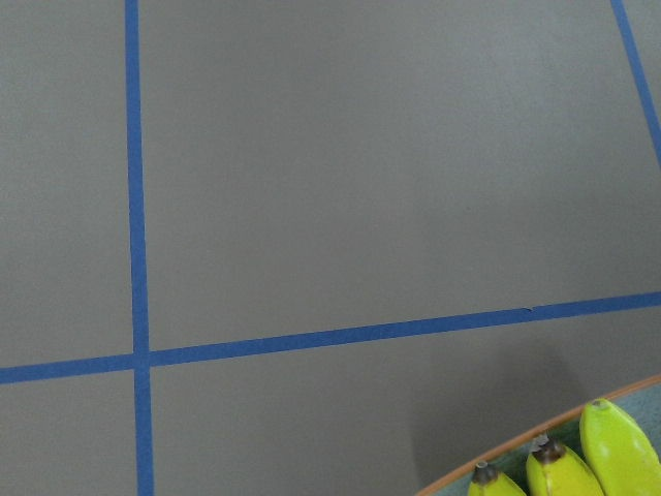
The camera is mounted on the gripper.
Given the spot at pixel (552, 388) and the spot at pixel (444, 45), the farther one from the lens is the spot at pixel (444, 45).
The Euclidean distance from the spot at pixel (444, 45) to the spot at pixel (589, 469) measures 31.2 cm.
Between the spot at pixel (653, 149) and the spot at pixel (589, 469), the one more in the foreground is the spot at pixel (589, 469).
In this image, the depth of the spot at pixel (437, 203) is roughly 35.4 cm.
From where the picture was taken, the spot at pixel (27, 329) is about 31.5 cm away.
The spot at pixel (365, 242) is at a depth of 34.4 cm.
The real-world distance between the spot at pixel (27, 329) and the spot at pixel (437, 203) is approximately 29.5 cm.
